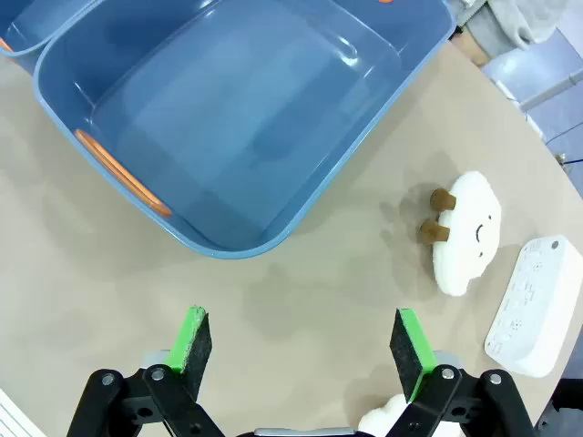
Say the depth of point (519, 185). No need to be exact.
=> Around 31 cm.
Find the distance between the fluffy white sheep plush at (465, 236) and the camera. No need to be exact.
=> Around 24 cm.
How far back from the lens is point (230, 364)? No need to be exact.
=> Around 24 cm.
